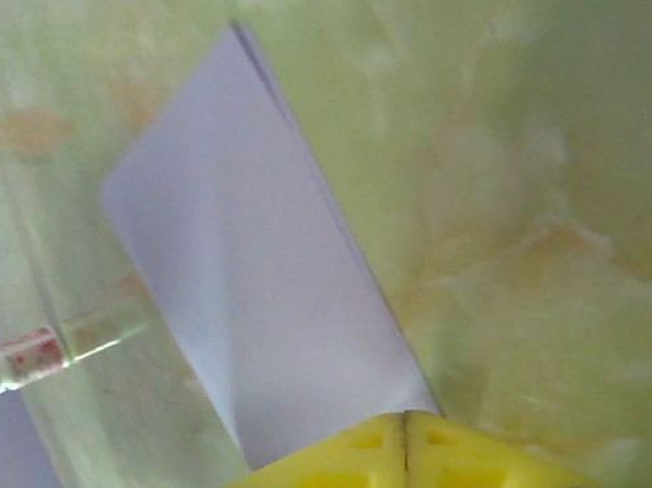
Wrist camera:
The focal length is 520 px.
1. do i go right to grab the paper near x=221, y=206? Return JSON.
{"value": false}
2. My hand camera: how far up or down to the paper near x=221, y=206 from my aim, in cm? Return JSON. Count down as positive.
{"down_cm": -2.3}
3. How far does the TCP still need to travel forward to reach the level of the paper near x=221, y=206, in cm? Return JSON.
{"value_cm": 5.4}
